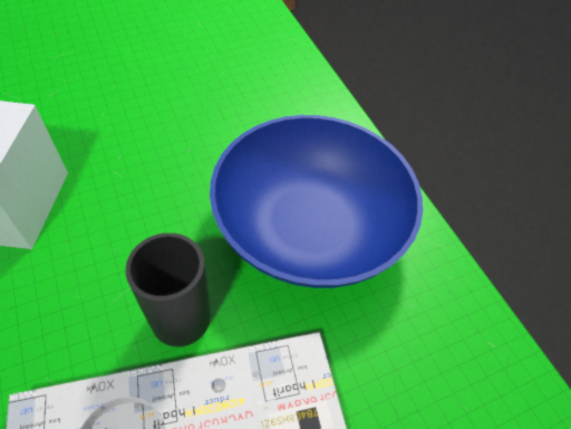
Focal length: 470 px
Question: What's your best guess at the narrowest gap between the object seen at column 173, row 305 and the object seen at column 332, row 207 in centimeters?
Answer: 2.1

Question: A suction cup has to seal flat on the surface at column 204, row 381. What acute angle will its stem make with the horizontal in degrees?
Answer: 90

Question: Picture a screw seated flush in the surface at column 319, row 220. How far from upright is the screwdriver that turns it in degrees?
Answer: 0

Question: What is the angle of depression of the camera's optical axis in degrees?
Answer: 55

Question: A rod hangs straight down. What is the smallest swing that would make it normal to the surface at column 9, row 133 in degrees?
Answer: 1

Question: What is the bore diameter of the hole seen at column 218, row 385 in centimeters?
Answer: 0.7

